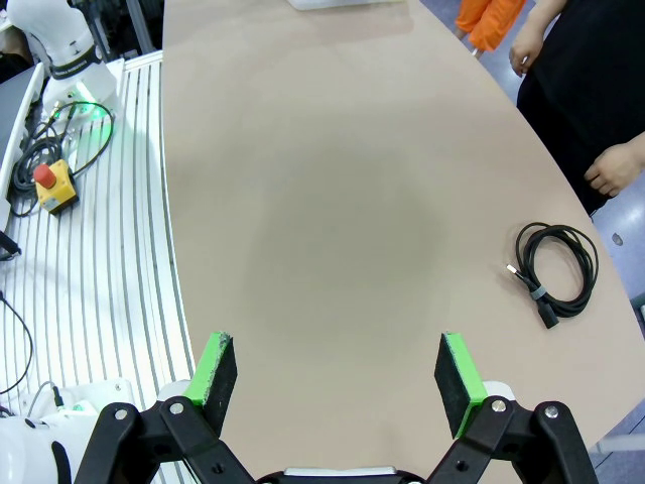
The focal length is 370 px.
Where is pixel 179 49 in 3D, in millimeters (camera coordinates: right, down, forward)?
(-281, -392, 596)

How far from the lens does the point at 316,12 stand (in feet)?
2.16

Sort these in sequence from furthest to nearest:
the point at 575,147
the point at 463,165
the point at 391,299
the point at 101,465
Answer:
the point at 575,147 > the point at 463,165 > the point at 391,299 > the point at 101,465

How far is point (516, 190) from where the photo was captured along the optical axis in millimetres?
480

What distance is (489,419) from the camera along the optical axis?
84 mm

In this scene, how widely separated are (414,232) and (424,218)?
1.04 inches

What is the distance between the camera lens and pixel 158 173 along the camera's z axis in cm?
64.2

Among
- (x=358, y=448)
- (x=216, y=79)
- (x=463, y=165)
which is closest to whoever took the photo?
(x=358, y=448)

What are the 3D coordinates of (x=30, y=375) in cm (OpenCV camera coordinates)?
(-51.7, 22.1, 46.2)

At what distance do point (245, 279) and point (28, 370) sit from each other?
475 millimetres

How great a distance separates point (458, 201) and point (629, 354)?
1.160ft

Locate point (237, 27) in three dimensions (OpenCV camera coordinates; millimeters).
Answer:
(-175, -453, 628)

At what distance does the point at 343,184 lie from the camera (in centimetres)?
46.8

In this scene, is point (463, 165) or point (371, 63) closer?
point (463, 165)

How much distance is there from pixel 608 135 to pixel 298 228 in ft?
2.13

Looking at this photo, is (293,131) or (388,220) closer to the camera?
(388,220)

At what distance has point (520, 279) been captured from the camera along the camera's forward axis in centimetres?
42.0

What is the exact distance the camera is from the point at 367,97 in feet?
1.78

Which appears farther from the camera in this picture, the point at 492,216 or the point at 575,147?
the point at 575,147

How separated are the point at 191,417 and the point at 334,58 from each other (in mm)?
631

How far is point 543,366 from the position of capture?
37.3cm

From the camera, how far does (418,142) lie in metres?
0.51

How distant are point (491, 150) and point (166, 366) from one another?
598mm
